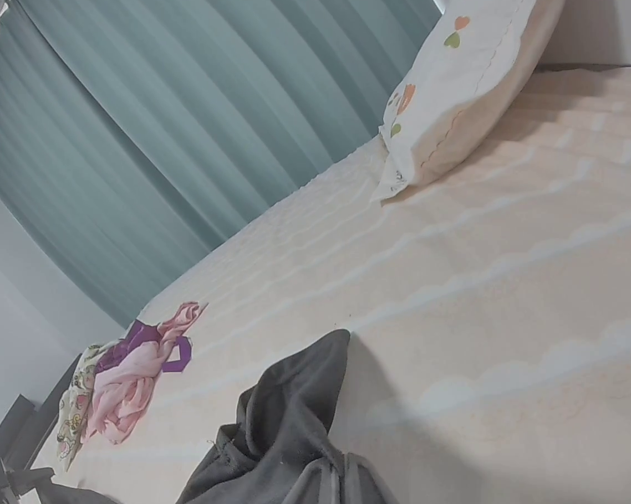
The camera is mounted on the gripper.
**Question:** Would the spot at x=479, y=265 be more than 90 mm from the camera in this shot?
**Answer:** Yes.

**Question:** Between the spot at x=191, y=209 and the spot at x=451, y=157, which is at greater depth? Tell me briefly.
**Answer:** That would be the spot at x=191, y=209.

**Question:** Find the depth of the spot at x=376, y=369. Tell me briefly.
**Answer:** Its depth is about 152 mm.

**Question:** What depth does the camera see the spot at x=209, y=372 at? Tell me briefly.
**Answer:** Roughly 300 mm.

**Question:** Which one is deeper in the image, the spot at x=163, y=85 or the spot at x=536, y=463? Tell me briefly.
**Answer:** The spot at x=163, y=85 lies farther out.

**Question:** distance the spot at x=479, y=265 and the spot at x=451, y=157
Tell me briefly.
**Answer:** Around 189 mm, point to point.

